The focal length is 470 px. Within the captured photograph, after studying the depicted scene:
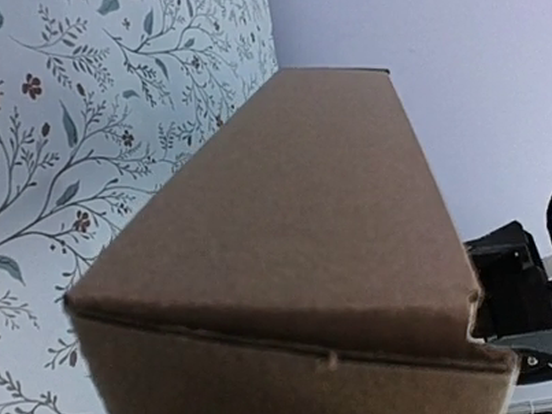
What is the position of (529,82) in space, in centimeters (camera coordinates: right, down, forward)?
(42.8, -20.7, 69.0)

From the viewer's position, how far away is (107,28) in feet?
1.120

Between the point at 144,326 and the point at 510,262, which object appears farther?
the point at 510,262

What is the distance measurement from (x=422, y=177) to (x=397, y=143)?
19 millimetres

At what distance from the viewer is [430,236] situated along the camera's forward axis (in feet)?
0.196

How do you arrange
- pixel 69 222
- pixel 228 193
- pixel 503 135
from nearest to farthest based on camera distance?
pixel 228 193
pixel 69 222
pixel 503 135

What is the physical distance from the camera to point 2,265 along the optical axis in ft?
0.756

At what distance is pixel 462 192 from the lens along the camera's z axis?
74.8cm

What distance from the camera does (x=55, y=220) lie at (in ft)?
0.904

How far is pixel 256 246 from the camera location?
59 mm

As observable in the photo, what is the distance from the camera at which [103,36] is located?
33.6 cm

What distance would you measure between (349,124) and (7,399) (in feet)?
0.773

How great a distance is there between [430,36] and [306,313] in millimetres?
794

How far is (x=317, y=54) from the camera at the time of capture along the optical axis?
0.797m

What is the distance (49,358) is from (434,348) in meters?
0.270

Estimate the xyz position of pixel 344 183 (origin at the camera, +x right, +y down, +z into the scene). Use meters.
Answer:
(0.011, -0.004, 0.078)

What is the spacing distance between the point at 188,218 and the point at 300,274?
2.2cm

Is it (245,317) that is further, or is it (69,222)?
(69,222)

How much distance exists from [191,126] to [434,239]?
426 mm

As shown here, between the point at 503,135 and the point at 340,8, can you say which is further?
the point at 340,8

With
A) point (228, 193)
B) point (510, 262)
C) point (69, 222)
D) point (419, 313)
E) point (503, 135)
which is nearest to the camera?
point (419, 313)

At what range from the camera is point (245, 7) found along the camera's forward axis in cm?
64.8

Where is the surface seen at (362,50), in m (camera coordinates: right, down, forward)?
(0.150, -0.273, 0.772)
